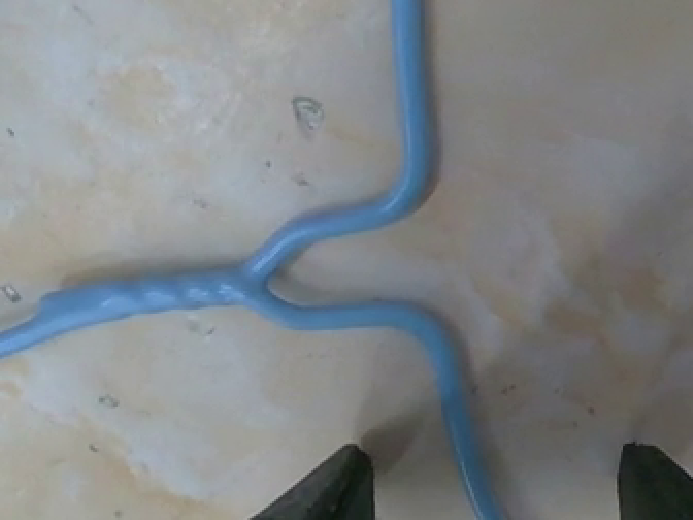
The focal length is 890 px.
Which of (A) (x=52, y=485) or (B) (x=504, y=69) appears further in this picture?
(A) (x=52, y=485)

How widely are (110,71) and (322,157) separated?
3.0 centimetres

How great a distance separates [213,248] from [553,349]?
0.054 meters

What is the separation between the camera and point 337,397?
0.146m

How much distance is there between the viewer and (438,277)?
0.135m

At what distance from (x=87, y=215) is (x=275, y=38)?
3.9 centimetres

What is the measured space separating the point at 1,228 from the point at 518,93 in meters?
0.078

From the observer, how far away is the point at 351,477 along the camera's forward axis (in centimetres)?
12.9

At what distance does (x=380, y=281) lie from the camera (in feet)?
0.449

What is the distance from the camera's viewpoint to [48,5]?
5.05 inches

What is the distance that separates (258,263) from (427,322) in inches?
1.05

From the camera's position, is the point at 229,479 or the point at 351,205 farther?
the point at 229,479

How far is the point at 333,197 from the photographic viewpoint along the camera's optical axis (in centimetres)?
13.3

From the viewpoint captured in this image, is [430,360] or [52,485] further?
[52,485]

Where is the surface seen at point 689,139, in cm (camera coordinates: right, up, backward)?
(4.8, 1.7, -12.1)

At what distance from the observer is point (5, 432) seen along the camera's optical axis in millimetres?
158

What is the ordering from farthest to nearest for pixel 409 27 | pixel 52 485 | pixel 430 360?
pixel 52 485 → pixel 430 360 → pixel 409 27

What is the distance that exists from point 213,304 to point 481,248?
0.042 meters

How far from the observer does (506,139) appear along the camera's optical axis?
0.411ft

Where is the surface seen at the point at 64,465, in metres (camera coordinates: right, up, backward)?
(-0.046, -0.035, -0.159)

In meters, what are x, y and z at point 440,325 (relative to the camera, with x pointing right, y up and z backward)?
(0.015, -0.010, -0.138)

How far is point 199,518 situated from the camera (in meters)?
0.160

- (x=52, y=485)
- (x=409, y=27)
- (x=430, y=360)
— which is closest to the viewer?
(x=409, y=27)
